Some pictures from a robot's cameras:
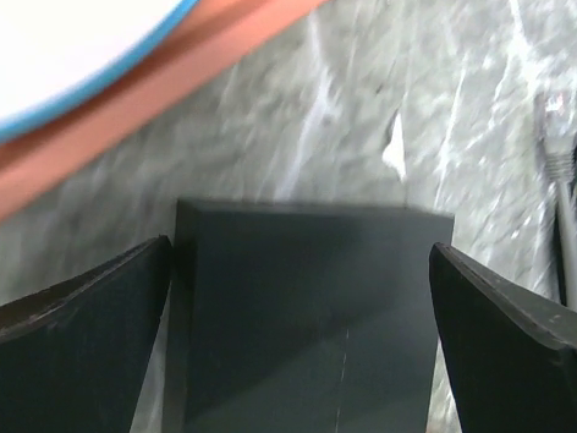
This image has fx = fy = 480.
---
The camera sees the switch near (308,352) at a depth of 156mm.
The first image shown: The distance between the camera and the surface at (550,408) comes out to 70mm.
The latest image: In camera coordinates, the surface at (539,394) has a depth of 74mm.
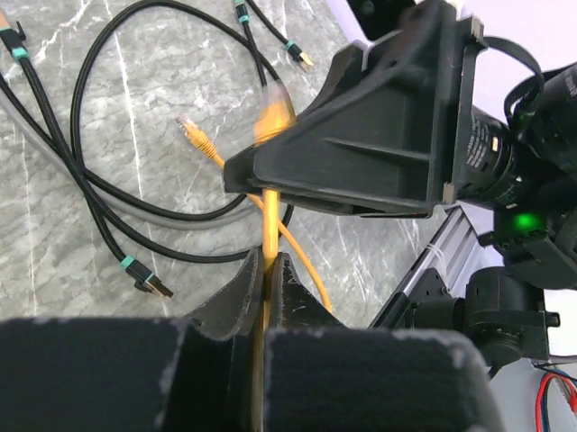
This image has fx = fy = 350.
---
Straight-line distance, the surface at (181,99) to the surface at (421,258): 378mm.
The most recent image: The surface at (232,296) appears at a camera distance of 95mm.
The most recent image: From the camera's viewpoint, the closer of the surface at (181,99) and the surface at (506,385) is the surface at (181,99).
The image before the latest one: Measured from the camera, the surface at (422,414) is 187mm away.
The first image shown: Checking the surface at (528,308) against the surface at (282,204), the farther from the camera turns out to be the surface at (282,204).
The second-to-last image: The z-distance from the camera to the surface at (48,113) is 99mm.
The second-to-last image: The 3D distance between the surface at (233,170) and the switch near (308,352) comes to 65mm.
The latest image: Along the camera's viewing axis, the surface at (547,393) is 615mm out.
